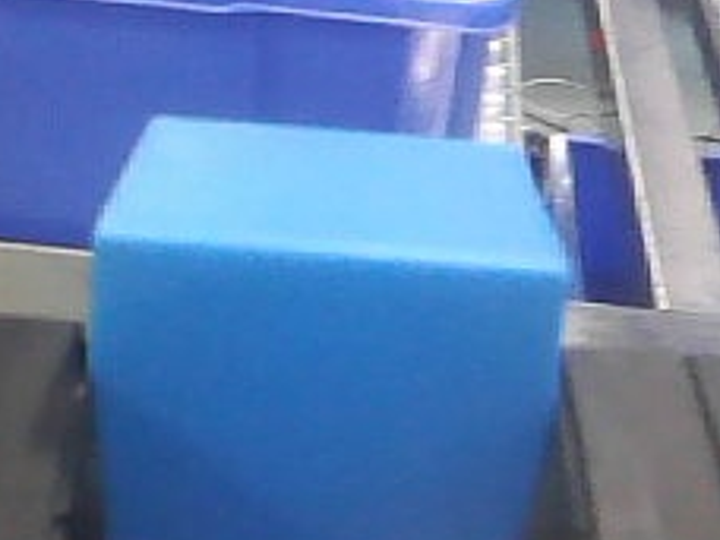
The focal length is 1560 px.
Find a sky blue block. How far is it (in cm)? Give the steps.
Location: (330, 307)
Edge pixels: (97, 387), (550, 420)
Size in pixels = sqrt((550 - 97)**2 + (420 - 387)**2) = 454 px
Real size ~ 3.2 cm
Depth = focal length * real size / size in pixels = 1560 * 3.2 / 454 = 11.0 cm
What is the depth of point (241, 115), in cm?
68.0
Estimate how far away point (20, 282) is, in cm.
72.1
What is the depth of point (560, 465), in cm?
10.6
